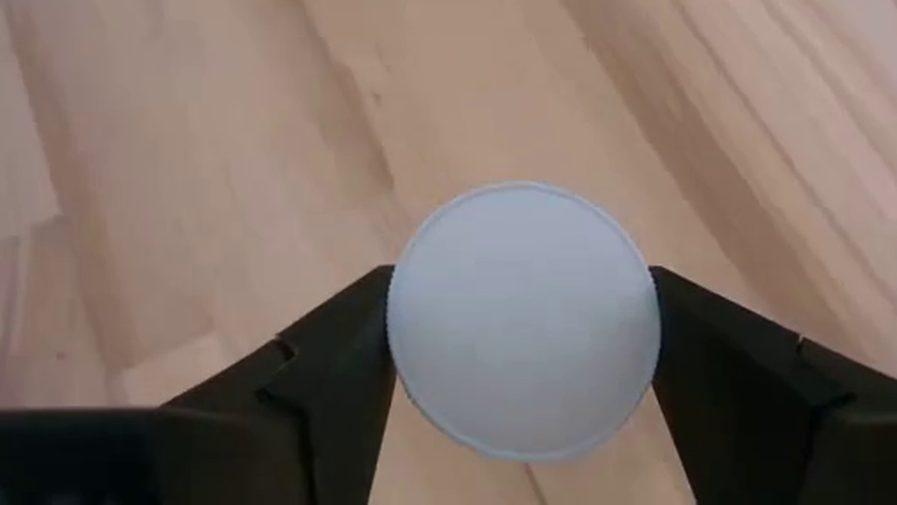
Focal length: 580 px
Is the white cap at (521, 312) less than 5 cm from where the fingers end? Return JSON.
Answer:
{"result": true}
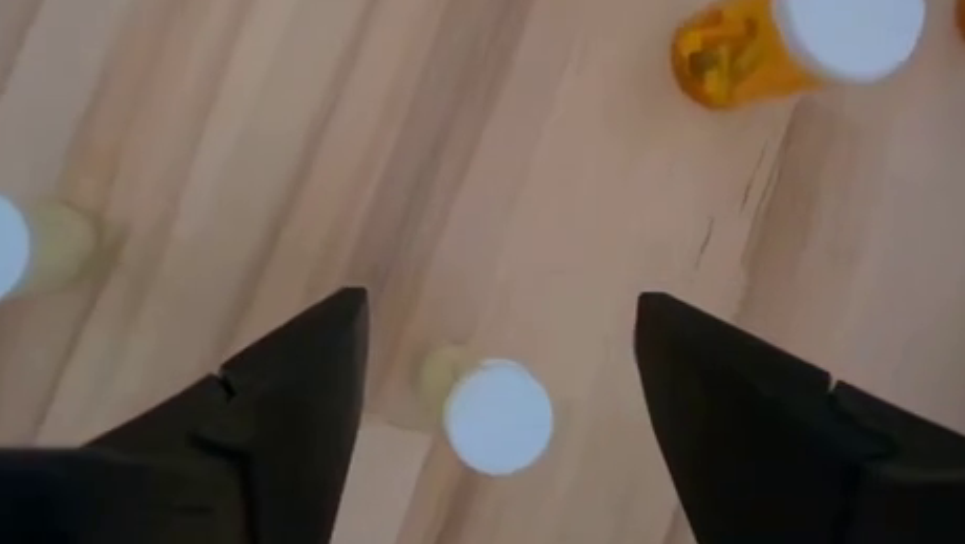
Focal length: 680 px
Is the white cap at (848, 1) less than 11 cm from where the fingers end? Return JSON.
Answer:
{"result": false}
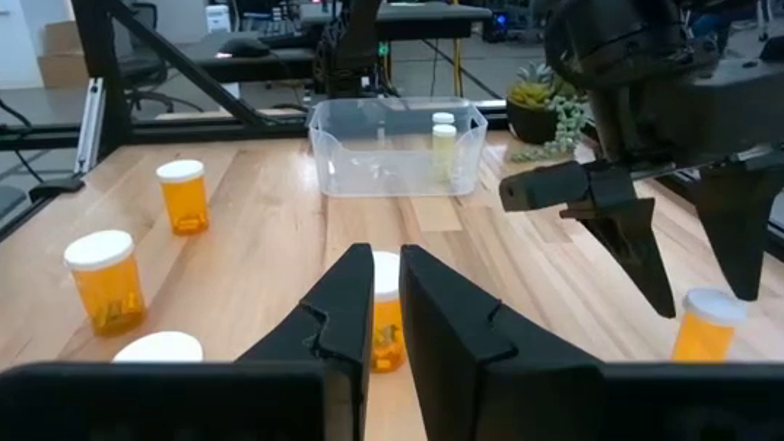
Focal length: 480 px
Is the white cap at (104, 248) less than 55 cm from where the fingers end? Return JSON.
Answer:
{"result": true}
